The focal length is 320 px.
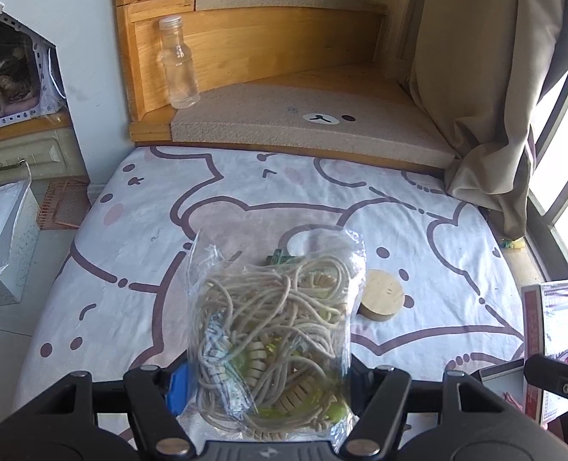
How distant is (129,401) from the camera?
70 mm

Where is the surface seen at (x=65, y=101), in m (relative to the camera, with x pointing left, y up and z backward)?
(0.419, 0.274, -0.490)

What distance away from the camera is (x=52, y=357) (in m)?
0.274

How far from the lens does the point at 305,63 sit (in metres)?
0.771

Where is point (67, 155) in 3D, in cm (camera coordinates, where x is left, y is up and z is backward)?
(48.9, 19.2, -60.8)

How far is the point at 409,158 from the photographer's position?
1.890ft

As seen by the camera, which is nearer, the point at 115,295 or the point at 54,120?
the point at 115,295

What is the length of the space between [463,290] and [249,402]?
407 mm

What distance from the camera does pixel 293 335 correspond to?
118 mm

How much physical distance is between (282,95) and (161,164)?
28.9cm

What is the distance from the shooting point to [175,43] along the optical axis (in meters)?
0.467

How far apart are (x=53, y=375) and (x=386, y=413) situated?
0.357m

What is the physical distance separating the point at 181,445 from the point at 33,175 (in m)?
0.858

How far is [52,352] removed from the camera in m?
0.279

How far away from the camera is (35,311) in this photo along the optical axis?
47.1 centimetres

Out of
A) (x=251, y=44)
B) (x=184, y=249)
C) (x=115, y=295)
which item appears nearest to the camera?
(x=115, y=295)

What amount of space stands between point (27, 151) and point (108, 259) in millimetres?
492

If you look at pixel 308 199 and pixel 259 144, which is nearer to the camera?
pixel 308 199

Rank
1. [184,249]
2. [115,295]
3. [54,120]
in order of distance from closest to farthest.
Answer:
[115,295]
[184,249]
[54,120]

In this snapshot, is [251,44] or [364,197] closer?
[364,197]

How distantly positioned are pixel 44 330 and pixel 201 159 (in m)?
0.375

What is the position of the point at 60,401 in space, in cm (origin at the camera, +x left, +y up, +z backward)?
(6.5, -4.7, -6.6)

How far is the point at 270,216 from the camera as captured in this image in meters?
0.459
